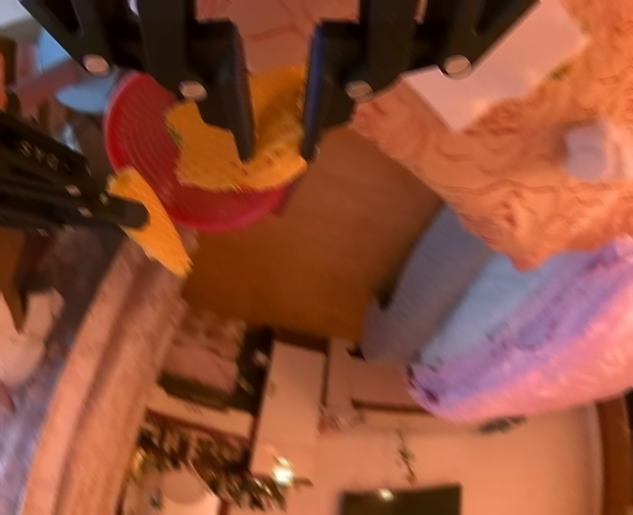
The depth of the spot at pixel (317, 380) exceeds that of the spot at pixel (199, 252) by 276 millimeters.
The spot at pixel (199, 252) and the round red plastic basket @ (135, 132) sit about 971 millimeters from each other.
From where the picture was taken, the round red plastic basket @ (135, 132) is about 305 millimeters away.
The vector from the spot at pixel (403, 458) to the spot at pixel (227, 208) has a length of 1842 millimeters.
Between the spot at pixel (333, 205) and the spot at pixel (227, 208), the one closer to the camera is the spot at pixel (227, 208).
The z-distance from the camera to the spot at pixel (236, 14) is 151 millimeters.
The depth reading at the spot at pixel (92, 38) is 43 millimeters.
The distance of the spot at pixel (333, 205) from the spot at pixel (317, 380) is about 916 millimeters.
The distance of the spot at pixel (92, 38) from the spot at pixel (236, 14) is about 151 millimeters.
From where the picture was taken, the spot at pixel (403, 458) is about 1560 millimeters away.
